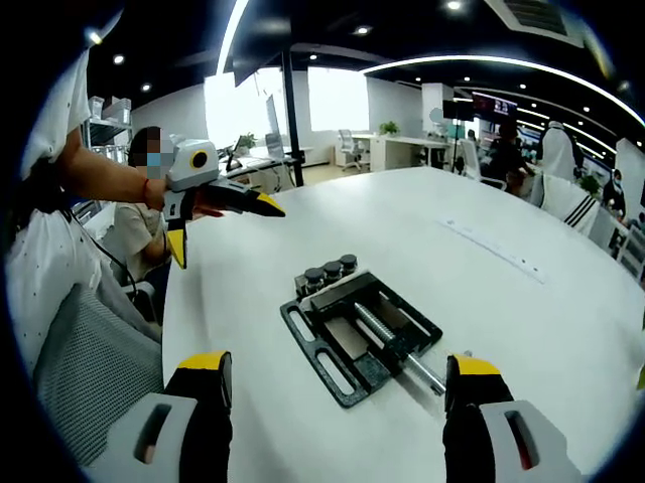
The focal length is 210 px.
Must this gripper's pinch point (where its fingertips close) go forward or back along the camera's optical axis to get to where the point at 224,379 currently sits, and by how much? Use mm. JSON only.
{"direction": "back", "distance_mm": 23}

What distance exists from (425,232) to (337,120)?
16.045 ft

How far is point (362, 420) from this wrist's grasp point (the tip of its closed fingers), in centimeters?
8.8

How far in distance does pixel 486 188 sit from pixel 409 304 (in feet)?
2.618

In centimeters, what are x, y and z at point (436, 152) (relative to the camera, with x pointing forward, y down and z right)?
(336.2, -192.6, 196.6)

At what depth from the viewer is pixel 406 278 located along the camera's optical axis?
29.9 centimetres

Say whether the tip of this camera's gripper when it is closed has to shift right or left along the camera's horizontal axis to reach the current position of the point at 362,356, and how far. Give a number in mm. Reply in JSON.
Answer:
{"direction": "right", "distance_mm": 23}

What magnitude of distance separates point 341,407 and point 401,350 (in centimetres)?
7.6

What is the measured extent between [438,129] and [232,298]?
177.48 inches

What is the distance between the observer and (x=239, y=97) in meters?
2.913

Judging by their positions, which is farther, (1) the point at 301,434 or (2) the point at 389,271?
(2) the point at 389,271

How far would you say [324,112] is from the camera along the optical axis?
4.023 m

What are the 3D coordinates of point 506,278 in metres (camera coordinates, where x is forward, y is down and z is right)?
(0.270, 0.041, 0.292)

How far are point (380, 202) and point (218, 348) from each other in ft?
1.645

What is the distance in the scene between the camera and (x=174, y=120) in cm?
260.6

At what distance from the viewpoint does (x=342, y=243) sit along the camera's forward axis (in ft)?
1.286

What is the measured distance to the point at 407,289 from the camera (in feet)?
0.916

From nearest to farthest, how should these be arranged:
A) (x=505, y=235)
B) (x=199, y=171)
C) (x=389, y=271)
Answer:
1. (x=199, y=171)
2. (x=389, y=271)
3. (x=505, y=235)

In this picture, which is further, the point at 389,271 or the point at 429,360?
the point at 389,271

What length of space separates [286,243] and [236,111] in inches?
168.13

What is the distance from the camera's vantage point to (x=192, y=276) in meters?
0.330

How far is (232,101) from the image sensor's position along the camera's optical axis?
2.993m

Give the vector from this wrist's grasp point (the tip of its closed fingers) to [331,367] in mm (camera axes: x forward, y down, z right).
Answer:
(68, 53, -6)

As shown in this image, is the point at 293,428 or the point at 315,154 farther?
the point at 315,154

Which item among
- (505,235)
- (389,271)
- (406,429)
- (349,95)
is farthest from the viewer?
(349,95)

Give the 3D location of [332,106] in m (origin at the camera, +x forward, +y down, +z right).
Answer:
(4.008, -3.370, -0.018)

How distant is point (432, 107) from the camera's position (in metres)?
4.022
